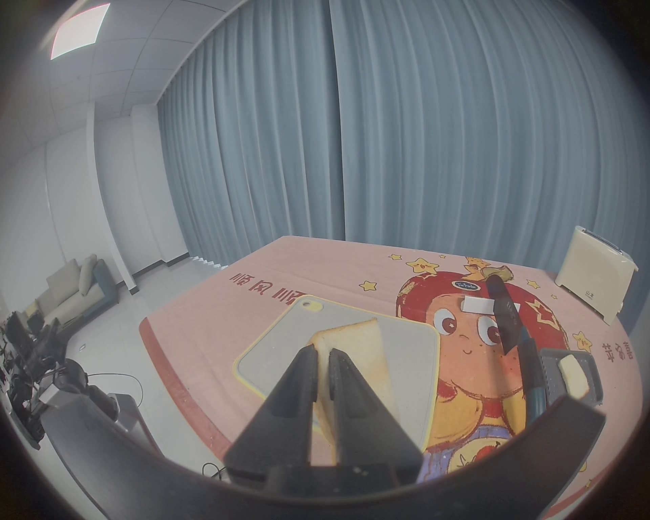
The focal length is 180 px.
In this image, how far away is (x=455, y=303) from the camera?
0.913ft

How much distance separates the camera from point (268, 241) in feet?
5.00

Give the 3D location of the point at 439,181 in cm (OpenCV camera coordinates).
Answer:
(57.1, -39.6, 74.6)

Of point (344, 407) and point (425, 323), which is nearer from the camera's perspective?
point (344, 407)

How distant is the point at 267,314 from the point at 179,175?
2.79 m

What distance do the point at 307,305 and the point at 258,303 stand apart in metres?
0.10

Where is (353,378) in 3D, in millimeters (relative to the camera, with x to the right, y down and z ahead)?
(12, 50, 66)

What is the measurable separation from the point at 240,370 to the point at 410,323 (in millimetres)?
262

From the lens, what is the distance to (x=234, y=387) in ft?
0.60

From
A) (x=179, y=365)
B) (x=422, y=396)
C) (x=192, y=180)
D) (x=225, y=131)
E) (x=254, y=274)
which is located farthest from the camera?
(x=192, y=180)

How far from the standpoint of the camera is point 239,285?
15.85 inches

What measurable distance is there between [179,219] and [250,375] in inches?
131.25

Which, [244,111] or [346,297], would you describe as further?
[244,111]

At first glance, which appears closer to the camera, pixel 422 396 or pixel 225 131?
pixel 422 396

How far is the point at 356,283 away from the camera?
14.70 inches

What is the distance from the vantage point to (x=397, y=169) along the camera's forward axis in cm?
84.5

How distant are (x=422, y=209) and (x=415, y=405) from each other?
3.024 feet

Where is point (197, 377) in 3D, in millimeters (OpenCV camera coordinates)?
(-185, 170, 188)

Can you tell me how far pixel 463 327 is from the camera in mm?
228

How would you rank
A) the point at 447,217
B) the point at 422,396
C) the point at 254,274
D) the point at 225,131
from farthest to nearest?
the point at 225,131
the point at 447,217
the point at 254,274
the point at 422,396

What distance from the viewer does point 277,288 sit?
0.38 metres

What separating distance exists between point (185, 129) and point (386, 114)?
7.345ft

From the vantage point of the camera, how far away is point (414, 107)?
0.63m
